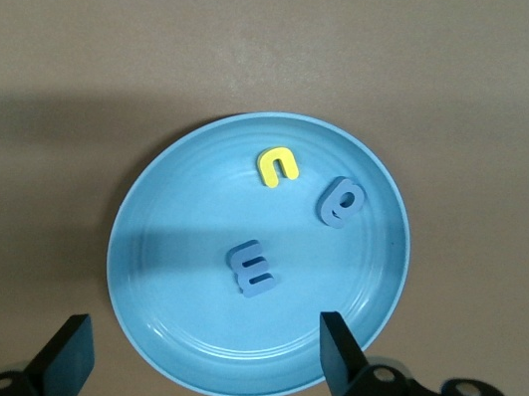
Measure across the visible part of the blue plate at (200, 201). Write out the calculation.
Physical size ~ 19.6 cm
Edges: (134, 345), (380, 163)
Size in pixels = sqrt((380 - 134)**2 + (345 - 163)**2) = 306 px
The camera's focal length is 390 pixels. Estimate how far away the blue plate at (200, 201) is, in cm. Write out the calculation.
Distance = focal length * physical size / size in pixels = 390 * 19.6 / 306 = 25.0 cm
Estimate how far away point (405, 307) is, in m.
0.299
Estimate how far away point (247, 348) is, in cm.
27.6
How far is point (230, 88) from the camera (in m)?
0.245
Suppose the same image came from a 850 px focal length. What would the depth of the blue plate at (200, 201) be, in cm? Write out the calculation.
Distance = focal length * physical size / size in pixels = 850 * 19.6 / 306 = 54.4 cm
